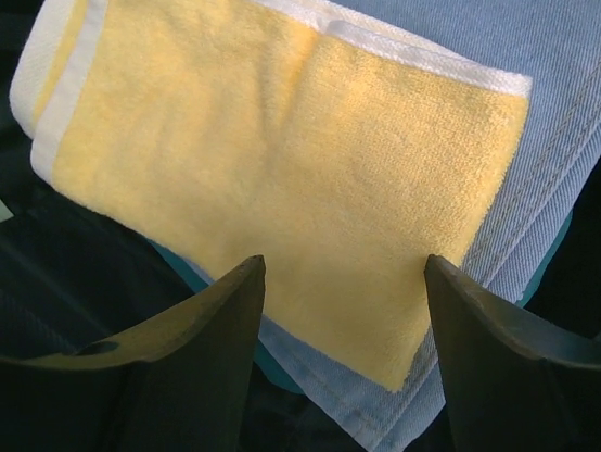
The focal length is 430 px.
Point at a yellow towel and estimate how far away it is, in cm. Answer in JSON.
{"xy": [228, 112], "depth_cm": 18.5}
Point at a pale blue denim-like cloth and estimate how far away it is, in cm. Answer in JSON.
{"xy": [565, 9], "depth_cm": 14.9}
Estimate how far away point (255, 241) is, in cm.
18.6
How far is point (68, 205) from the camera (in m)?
0.305
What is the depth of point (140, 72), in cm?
20.0
